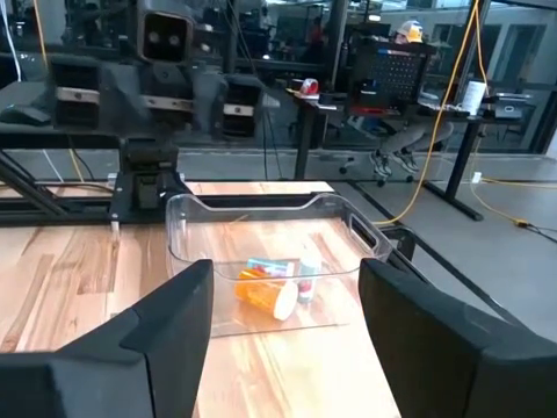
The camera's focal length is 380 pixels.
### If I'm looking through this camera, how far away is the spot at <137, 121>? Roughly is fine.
Roughly 33 centimeters from the viewpoint.

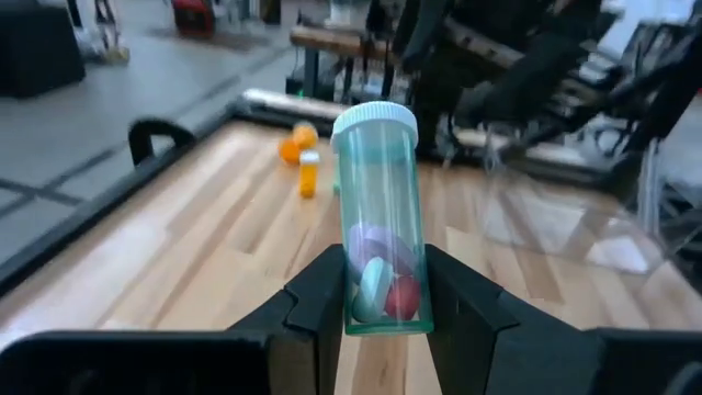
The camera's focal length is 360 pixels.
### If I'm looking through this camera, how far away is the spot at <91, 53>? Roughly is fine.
Roughly 329 centimeters from the viewpoint.

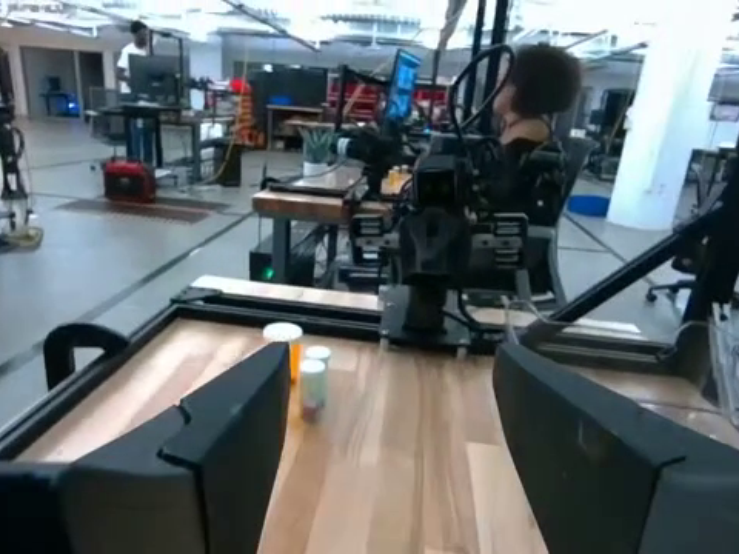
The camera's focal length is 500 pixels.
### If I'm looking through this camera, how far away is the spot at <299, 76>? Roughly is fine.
Roughly 486 centimeters from the viewpoint.

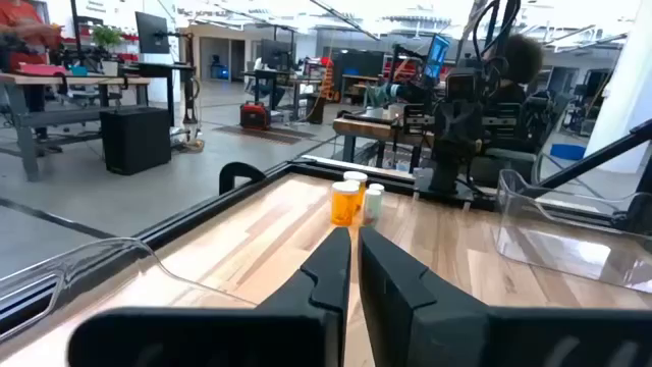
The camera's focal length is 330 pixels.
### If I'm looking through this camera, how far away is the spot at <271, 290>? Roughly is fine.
Roughly 39 centimeters from the viewpoint.

